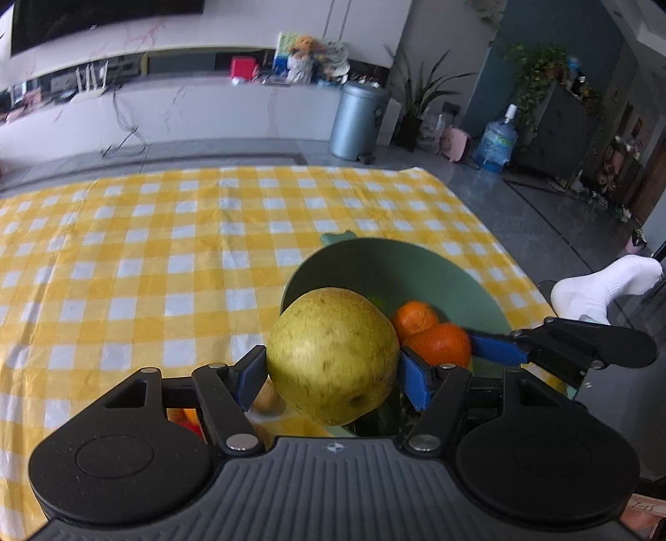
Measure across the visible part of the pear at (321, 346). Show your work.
Physical span ~ 5.9 cm
Endpoints: (285, 310), (380, 405)
Span in the image = sqrt((380 - 285)**2 + (405 - 310)**2) = 134 px
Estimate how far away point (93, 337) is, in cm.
22.1
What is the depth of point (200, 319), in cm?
26.8
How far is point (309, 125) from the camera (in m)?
1.553
